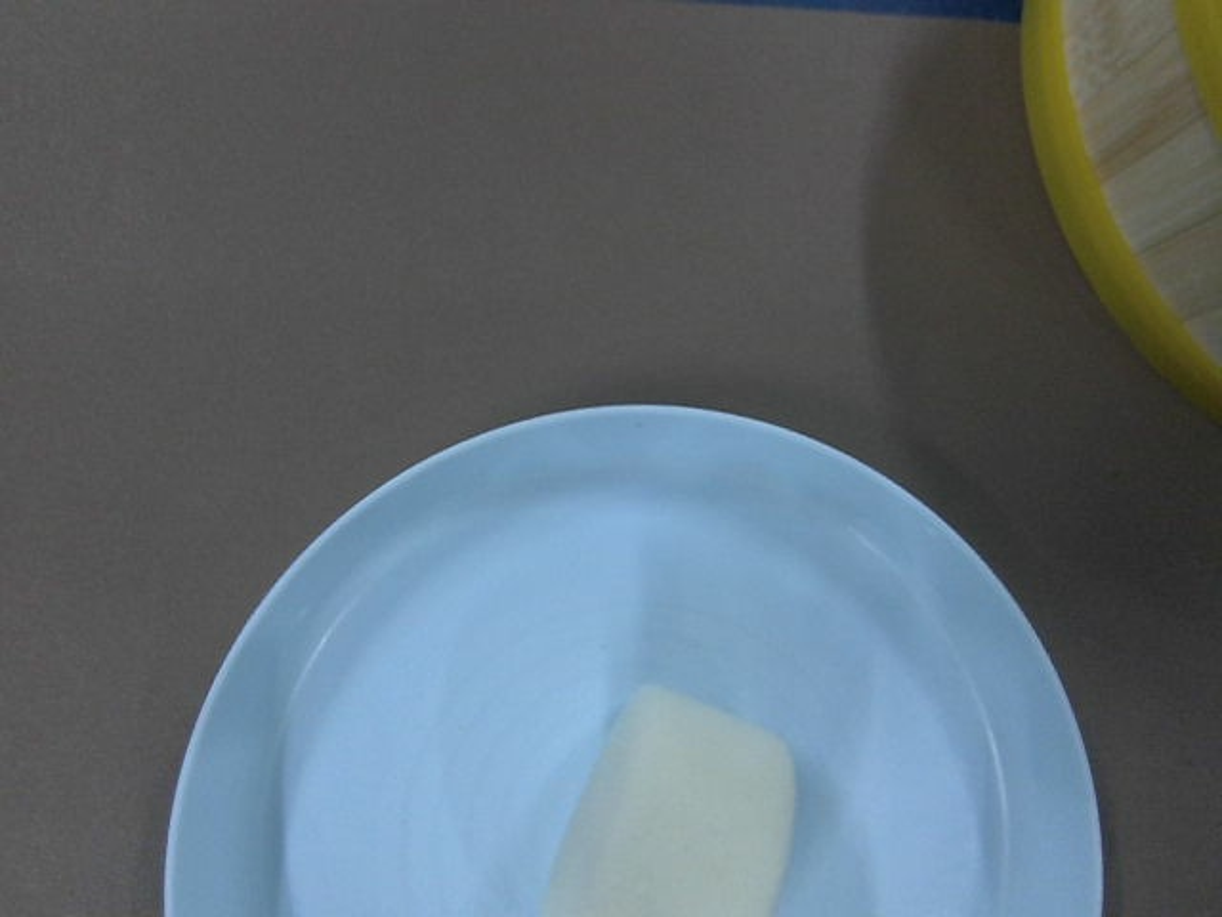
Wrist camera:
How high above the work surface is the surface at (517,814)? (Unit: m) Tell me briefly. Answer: Its height is 0.000 metres.
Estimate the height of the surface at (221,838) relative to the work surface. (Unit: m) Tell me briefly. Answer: It's 0.018 metres up.
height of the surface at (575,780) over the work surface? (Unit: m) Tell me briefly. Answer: Its height is 0.000 metres.
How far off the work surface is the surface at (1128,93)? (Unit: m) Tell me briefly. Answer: It's 0.033 metres up.
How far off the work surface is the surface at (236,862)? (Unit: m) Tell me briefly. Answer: Its height is 0.016 metres.
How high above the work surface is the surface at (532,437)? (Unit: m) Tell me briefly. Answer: Its height is 0.020 metres.
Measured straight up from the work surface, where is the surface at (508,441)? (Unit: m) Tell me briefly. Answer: Its height is 0.020 metres.
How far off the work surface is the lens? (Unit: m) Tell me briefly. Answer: It's 0.204 metres up.
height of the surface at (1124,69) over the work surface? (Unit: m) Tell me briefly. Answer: It's 0.034 metres up.
